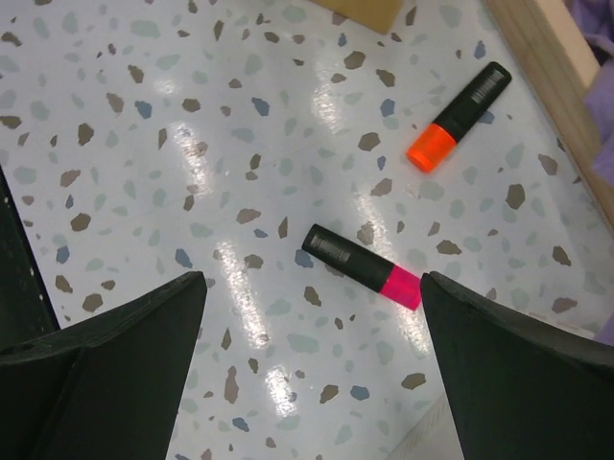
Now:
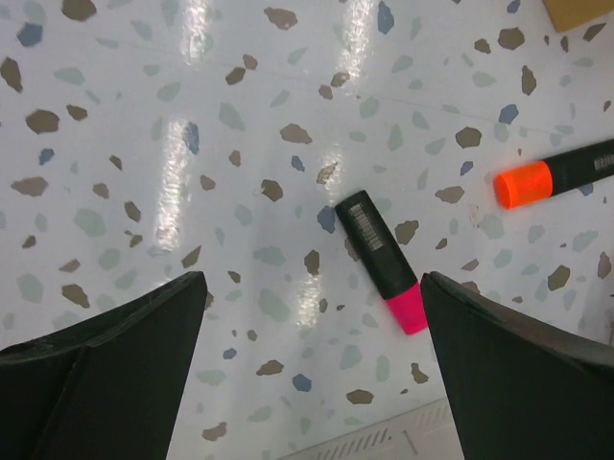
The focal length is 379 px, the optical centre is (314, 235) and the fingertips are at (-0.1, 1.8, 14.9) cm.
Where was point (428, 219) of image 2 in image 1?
[377, 215]
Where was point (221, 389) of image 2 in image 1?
[301, 429]
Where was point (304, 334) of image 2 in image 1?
[338, 353]
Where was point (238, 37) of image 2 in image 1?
[177, 179]
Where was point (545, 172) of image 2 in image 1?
[438, 130]
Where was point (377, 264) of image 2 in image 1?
[355, 269]
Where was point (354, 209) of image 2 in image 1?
[314, 241]
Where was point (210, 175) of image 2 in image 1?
[208, 276]
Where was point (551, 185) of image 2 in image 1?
[449, 136]
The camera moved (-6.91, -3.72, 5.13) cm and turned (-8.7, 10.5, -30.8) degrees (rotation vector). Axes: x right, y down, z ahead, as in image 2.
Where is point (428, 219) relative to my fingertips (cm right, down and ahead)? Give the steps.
In image 1: (377, 215)
Lens distortion: small
Corrected for the turn = (377, 215) rotated by (8.7, -10.5, 30.8) degrees = (327, 177)
Disparity in x = 327 − 428 = -101 px
Pixels from centre = 327 − 314 = 13 px
Depth = (focal length × move right − pixels from centre × move ahead) / disparity = (379 × (-6.91) − 13 × 5.13) / (-101) = (-2618.89 − 66.69) / (-101) = -2685.58 / (-101) = 26.6 cm
Right of the camera = (x − centre x) × depth / focal length = (428 − 314) × 26.6 / 379 = 8.0 cm
Down from the camera = (y − centre y) × depth / focal length = (219 − 235) × 26.6 / 379 = -1.1 cm
Offset = (right, down, depth) − fingertips = (8.0, -1.1, 26.6) − (-0.1, 1.8, 14.9) = (8.1, -2.9, 11.7) cm
Between the fingers? no
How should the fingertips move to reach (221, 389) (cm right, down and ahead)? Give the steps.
In image 1: (301, 429)
Lens distortion: small
Corrected for the turn = (301, 429) rotated by (8.7, -10.5, 30.8) degrees = (154, 320)
Disparity in y = 320 − 389 = -69 px
Pixels from centre = 320 − 235 = 85 px
Depth = (focal length × move down − pixels from centre × move ahead) / disparity = (379 × (-3.72) − 85 × 5.13) / (-69) = (-1409.88 − 436.05) / (-69) = -1845.93 / (-69) = 26.8 cm
Right of the camera ≈ -6.7 cm
Down from the camera ≈ 11.0 cm
Offset = (right, down, depth) − fingertips = (-6.7, 11.0, 26.8) − (-0.1, 1.8, 14.9) = (-6.6, 9.2, 11.9) cm
Between the fingers? no
